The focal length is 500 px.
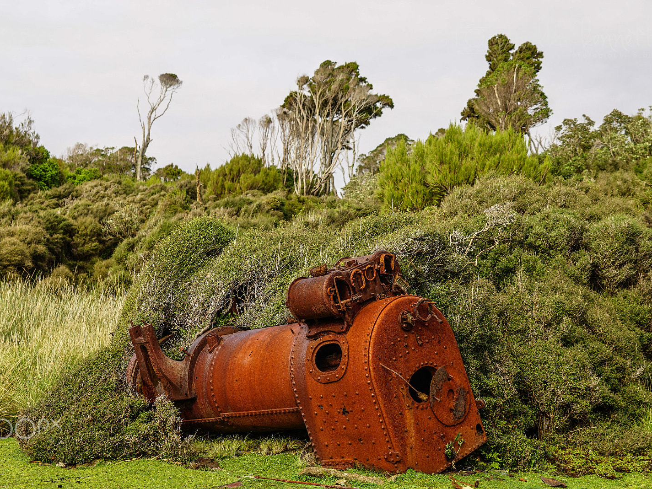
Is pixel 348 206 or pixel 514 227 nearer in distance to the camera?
pixel 514 227

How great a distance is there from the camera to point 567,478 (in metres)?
4.26

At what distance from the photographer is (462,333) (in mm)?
5587

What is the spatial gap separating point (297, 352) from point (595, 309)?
183 inches

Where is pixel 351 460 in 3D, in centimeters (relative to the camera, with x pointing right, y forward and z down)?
(20, 385, 166)

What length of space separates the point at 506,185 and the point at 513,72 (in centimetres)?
1498

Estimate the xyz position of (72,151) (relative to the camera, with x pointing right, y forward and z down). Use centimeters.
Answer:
(-2298, 4468, -841)

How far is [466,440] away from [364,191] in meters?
16.9

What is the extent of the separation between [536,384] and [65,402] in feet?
16.1

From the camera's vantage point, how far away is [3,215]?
1574 cm

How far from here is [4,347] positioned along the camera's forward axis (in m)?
7.59

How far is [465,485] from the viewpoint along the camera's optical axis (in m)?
3.58

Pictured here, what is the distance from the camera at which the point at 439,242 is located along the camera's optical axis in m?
6.92

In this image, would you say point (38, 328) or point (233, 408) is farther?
point (38, 328)

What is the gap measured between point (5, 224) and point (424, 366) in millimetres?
15129

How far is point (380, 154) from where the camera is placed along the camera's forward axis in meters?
42.4

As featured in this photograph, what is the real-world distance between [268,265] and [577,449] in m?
4.71

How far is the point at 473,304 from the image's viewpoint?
19.3 ft

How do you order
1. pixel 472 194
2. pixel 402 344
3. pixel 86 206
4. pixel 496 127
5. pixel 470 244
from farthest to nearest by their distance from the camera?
1. pixel 496 127
2. pixel 86 206
3. pixel 472 194
4. pixel 470 244
5. pixel 402 344

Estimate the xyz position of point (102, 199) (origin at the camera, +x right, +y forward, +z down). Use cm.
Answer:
(-919, 2035, -185)

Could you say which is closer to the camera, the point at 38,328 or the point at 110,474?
the point at 110,474

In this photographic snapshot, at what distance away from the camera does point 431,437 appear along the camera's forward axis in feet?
12.5

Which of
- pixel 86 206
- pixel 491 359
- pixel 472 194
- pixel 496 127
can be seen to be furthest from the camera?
pixel 496 127
